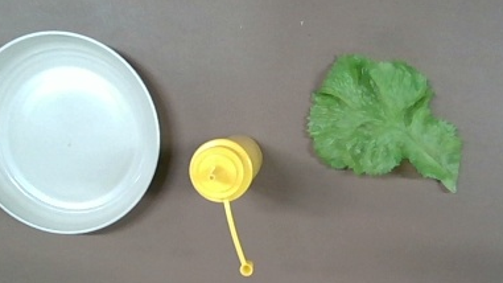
Input: Would a robot be mistaken if it reported that the green lettuce leaf appears left of the yellow squeeze bottle located at (225, 165) in the camera image?
Output: yes
Input: If the robot turned its wrist camera as little as possible so that the green lettuce leaf just slipped out of view, would it turn right or left?
Output: left
